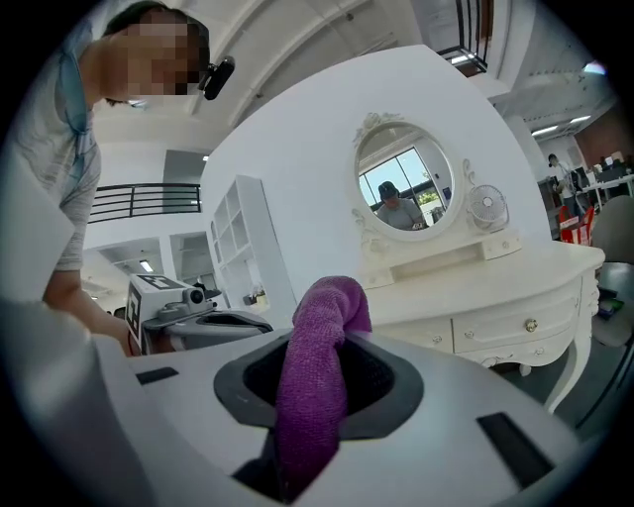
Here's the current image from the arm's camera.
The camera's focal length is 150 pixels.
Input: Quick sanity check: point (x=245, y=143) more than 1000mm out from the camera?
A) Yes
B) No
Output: A)
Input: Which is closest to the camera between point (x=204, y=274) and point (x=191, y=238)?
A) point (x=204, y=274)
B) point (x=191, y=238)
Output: B)
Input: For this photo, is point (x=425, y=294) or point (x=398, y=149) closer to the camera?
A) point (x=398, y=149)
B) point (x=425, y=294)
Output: B)
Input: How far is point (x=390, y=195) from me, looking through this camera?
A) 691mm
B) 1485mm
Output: A)
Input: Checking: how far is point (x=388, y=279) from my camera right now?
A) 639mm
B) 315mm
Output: A)
